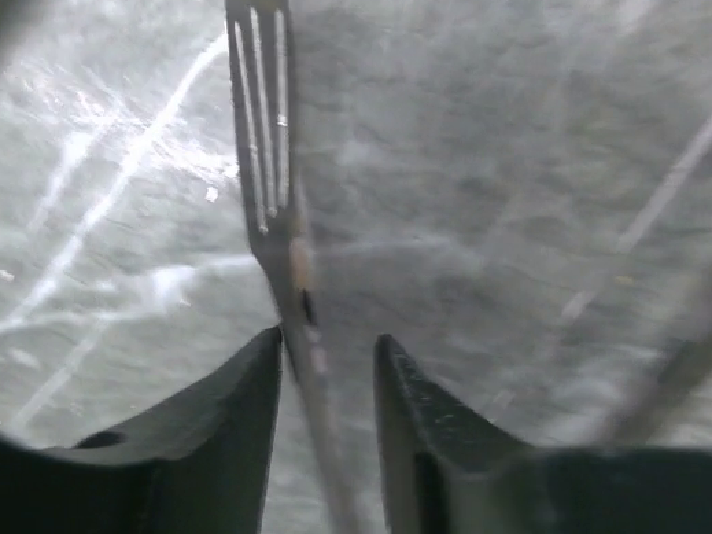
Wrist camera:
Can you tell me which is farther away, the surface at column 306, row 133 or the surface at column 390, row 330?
the surface at column 390, row 330
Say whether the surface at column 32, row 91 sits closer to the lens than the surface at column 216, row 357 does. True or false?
true
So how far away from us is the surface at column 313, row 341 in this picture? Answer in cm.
~16.6 centimetres
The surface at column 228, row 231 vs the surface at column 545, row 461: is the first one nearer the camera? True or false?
false
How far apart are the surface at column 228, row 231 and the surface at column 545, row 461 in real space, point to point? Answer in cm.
~12.8 centimetres
